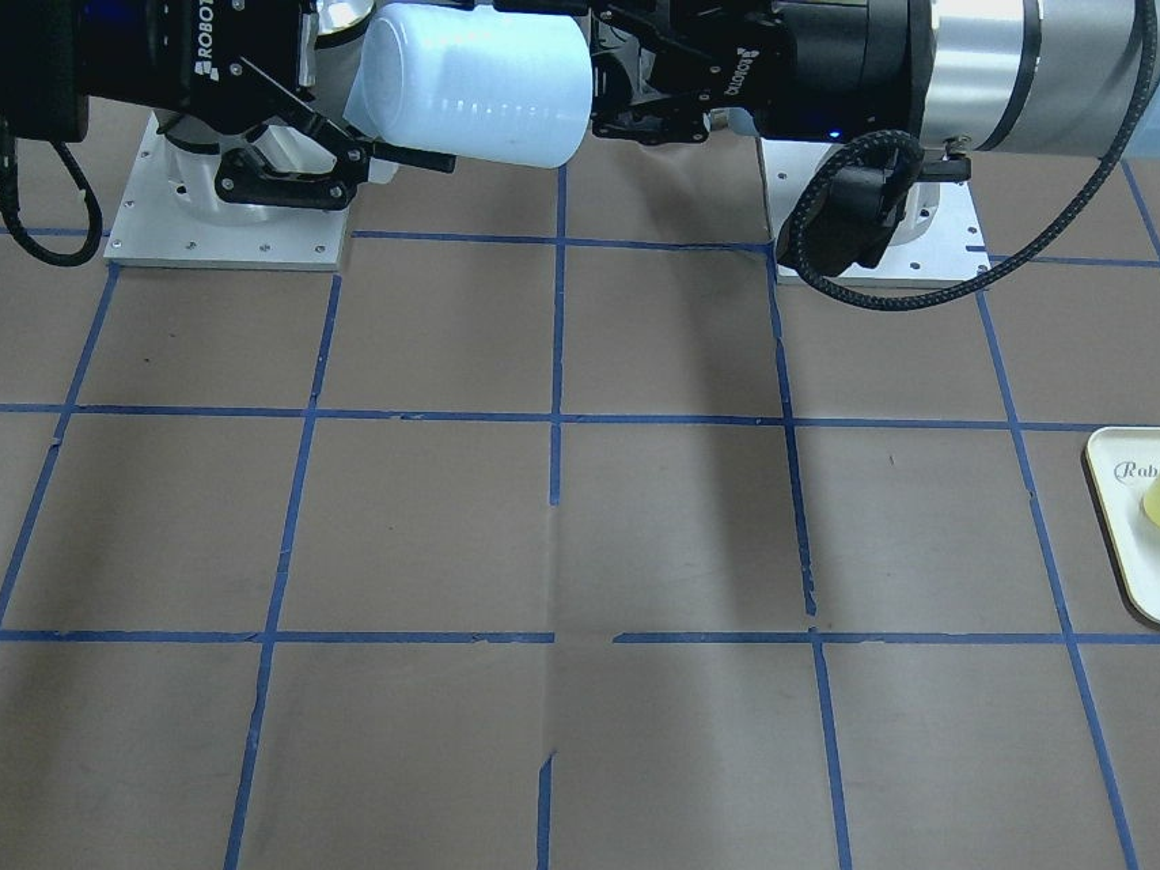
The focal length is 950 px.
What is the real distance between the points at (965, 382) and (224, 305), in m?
0.803
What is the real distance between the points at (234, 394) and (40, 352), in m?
0.216
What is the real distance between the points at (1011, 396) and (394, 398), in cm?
65.1
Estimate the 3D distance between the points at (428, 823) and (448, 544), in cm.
25.4
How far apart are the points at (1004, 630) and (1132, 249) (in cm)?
55.1
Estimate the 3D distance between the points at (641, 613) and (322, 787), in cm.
30.8
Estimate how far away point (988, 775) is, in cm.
80.7
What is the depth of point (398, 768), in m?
0.789
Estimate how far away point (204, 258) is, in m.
1.044
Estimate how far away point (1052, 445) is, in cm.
98.1
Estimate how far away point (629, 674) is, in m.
0.837
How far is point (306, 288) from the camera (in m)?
1.040
